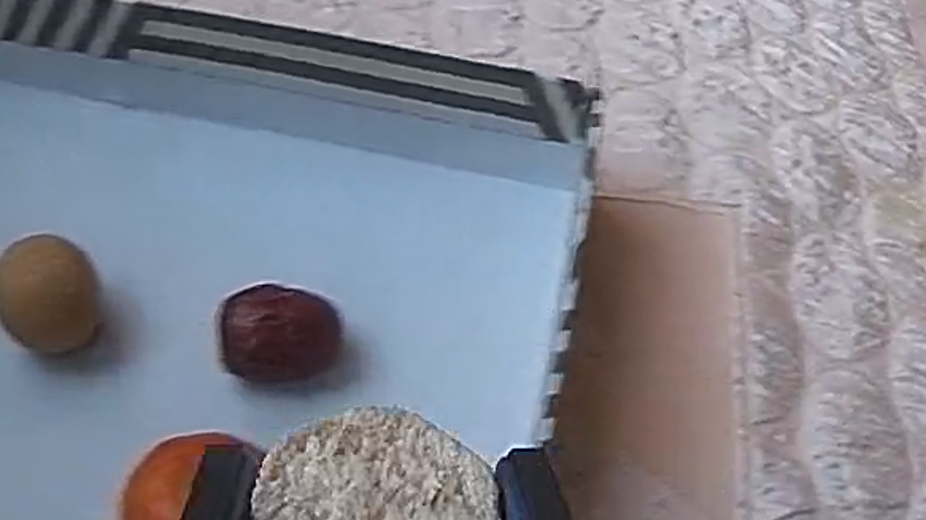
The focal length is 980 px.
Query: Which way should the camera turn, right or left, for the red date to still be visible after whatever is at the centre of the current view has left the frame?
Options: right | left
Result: left
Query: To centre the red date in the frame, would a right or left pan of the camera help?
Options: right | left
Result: left
